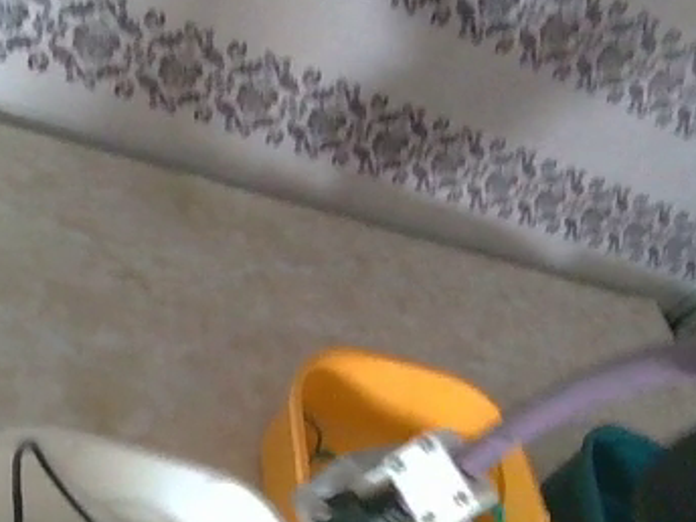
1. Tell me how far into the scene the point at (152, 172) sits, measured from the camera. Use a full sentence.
The distance from the camera to the point at (152, 172) is 57.1 centimetres.
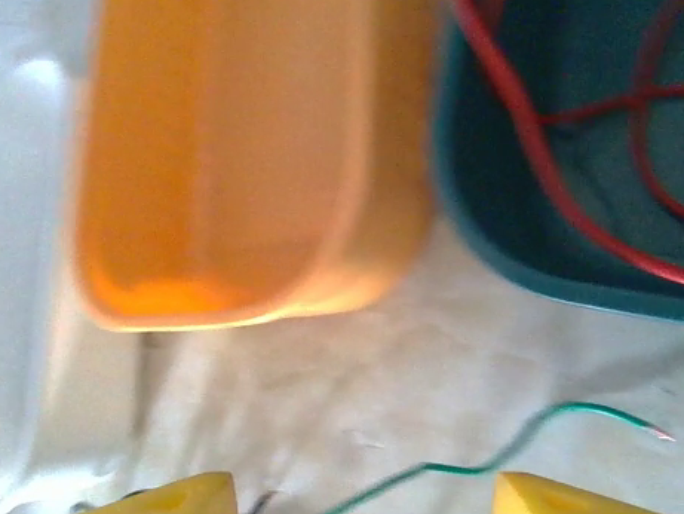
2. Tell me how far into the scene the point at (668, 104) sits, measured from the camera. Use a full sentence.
The distance from the camera to the point at (668, 104) is 18.9 centimetres.
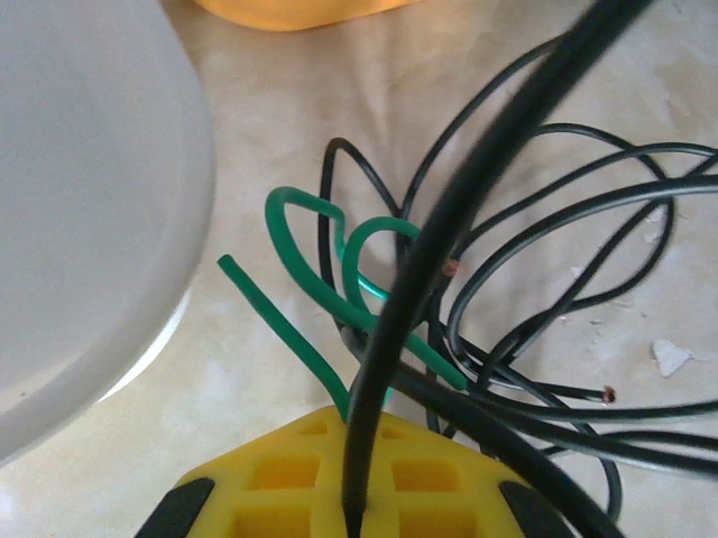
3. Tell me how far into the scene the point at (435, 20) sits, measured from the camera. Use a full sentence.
The distance from the camera to the point at (435, 20) is 18.0 centimetres.
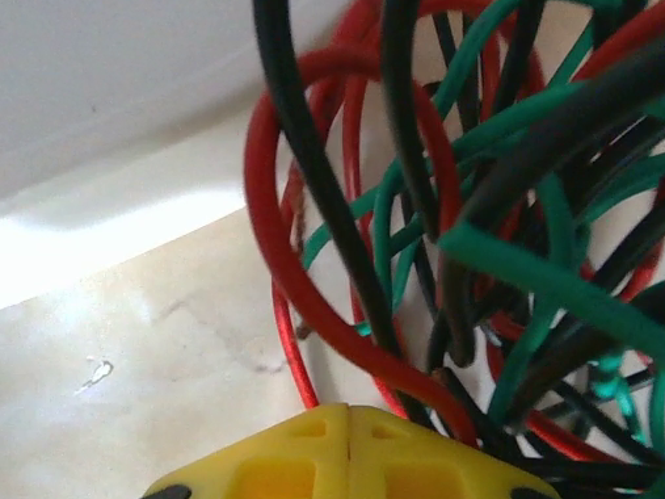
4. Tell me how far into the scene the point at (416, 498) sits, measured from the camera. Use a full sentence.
The distance from the camera to the point at (416, 498) is 7.3 centimetres.
